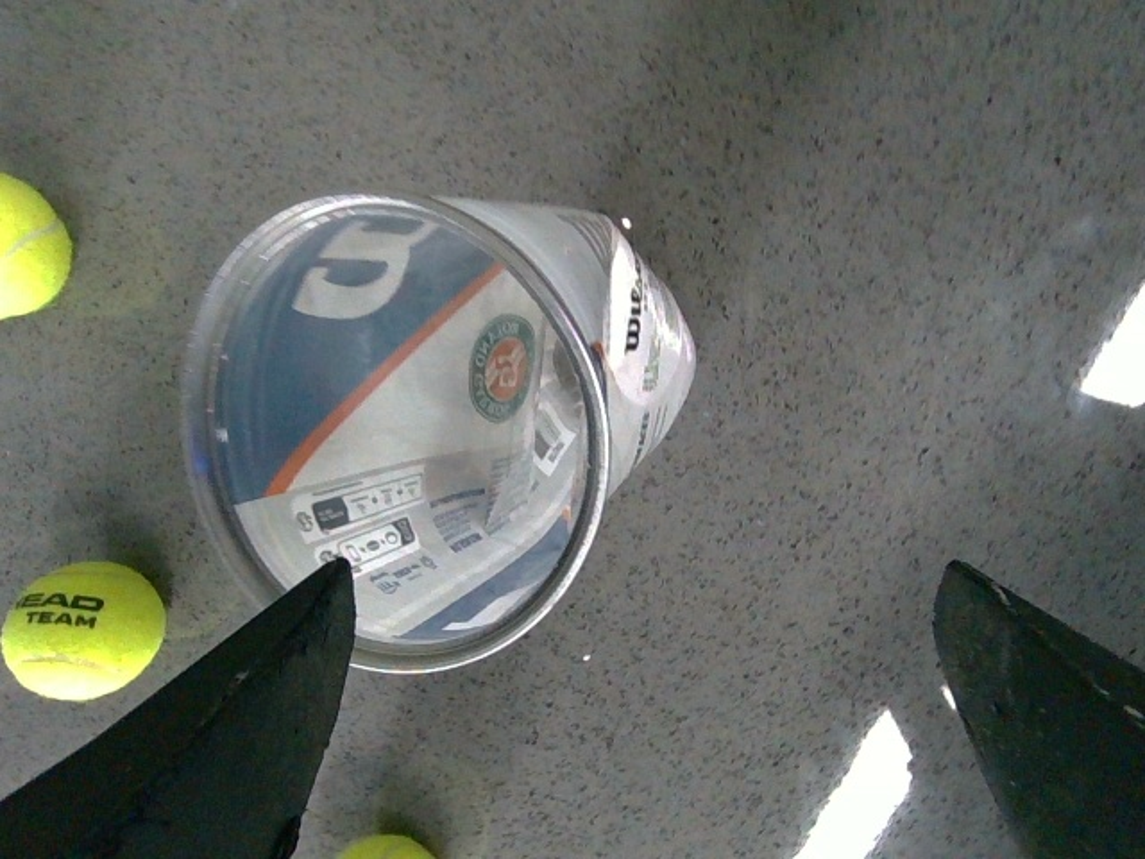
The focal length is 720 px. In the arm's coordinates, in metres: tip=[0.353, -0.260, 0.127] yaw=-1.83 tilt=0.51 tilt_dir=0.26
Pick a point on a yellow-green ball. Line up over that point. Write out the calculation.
Yellow-green ball: at (84, 627)
Where the gripper would land: (718, 452)
Offset right in the image ≈ -0.278 m
Offset up in the image ≈ -0.089 m
Image right, in the arm's axes = (cos(yaw), sin(yaw)) = (cos(-1.83), sin(-1.83)) = (-0.256, -0.967)
Image up, in the arm's axes = (-sin(yaw), cos(yaw)) = (0.967, -0.256)
Move = offset right × image right + offset up × image up = -0.278 × (-0.256, -0.967) + (-0.089) × (0.967, -0.256) = (-0.015, 0.292) m
New position = tip + move = (0.353, -0.260) + (-0.015, 0.292) = (0.338, 0.032) m
Distance to move = √((-0.015)² + 0.292²) = 0.292 m
Lined up before moving (within 0.02 m)? 0.292 ≥ 0.02, so no
